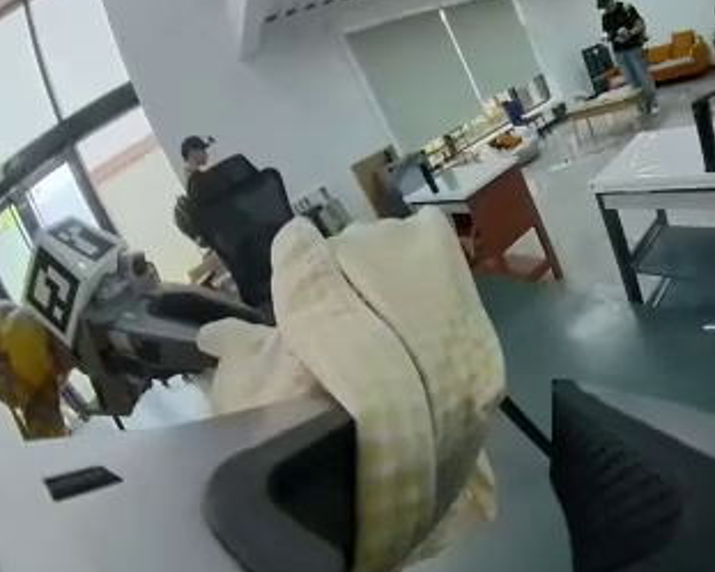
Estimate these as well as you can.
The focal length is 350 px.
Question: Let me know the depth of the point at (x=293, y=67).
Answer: 3.67 meters

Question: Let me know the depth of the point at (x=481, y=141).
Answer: 4.72 meters

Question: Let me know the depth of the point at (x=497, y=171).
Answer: 1.50 meters

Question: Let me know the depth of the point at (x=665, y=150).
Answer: 0.68 meters

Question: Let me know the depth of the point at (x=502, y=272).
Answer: 1.64 meters

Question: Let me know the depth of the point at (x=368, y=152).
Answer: 4.16 meters

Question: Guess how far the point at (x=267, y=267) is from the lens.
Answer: 1.93 meters

